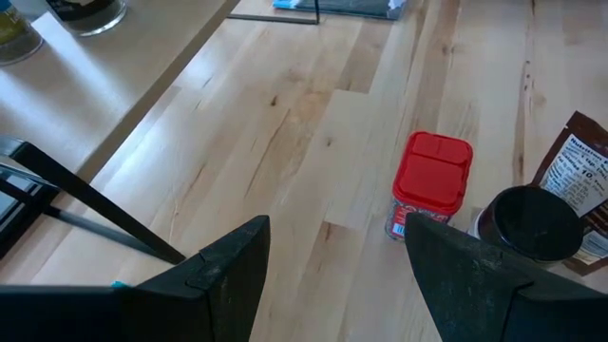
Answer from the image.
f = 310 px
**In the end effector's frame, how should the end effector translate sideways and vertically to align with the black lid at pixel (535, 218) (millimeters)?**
right by 114 mm, down by 24 mm

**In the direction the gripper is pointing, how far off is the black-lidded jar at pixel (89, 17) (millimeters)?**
196 mm

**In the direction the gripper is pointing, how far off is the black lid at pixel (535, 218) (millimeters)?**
51 mm

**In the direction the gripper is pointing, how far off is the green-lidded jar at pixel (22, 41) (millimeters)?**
188 mm

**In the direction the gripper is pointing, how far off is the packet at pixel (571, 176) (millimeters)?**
99 mm

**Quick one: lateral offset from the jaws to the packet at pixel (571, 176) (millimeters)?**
right by 171 mm

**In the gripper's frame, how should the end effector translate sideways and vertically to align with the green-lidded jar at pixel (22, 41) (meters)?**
left by 0.255 m, up by 0.073 m

